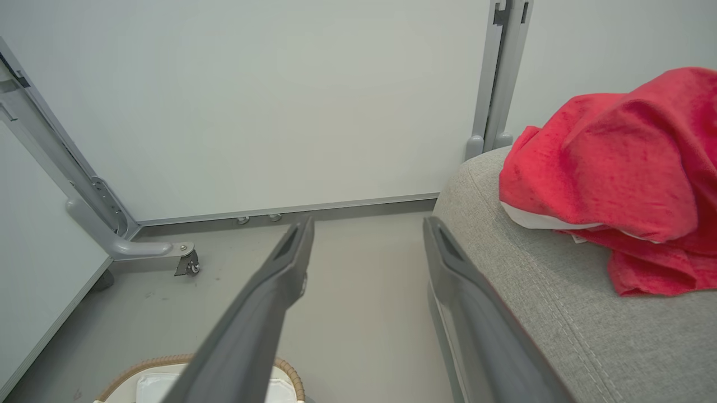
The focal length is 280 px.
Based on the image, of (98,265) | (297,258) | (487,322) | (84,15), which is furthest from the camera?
(98,265)

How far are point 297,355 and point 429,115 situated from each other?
0.576m

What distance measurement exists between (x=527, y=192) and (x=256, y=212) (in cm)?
70.0

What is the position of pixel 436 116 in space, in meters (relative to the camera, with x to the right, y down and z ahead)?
(0.178, -0.193, 0.630)

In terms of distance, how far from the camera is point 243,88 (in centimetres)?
57.7

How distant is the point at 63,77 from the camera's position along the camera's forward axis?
0.543m

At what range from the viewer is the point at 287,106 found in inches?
23.77

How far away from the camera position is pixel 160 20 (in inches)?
19.35

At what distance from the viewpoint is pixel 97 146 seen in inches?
25.34

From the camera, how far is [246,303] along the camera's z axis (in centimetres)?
7.1

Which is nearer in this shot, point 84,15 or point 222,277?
point 84,15

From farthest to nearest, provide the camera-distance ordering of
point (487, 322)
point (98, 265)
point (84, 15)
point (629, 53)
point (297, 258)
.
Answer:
point (98, 265) → point (629, 53) → point (84, 15) → point (297, 258) → point (487, 322)

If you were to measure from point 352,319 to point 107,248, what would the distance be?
0.625 m

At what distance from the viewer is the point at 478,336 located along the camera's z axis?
63 millimetres

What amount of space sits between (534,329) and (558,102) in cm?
60.0

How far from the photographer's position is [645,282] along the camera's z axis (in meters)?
0.188

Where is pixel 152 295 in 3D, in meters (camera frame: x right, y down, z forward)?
(-0.517, 0.239, 0.676)

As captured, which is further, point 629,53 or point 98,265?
point 98,265

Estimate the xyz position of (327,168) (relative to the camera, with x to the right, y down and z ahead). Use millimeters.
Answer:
(-77, -81, 702)

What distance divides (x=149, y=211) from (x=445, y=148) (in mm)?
826

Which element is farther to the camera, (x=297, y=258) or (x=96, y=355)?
(x=96, y=355)

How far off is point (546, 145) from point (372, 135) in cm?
43.8

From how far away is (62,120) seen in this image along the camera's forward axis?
1.967ft
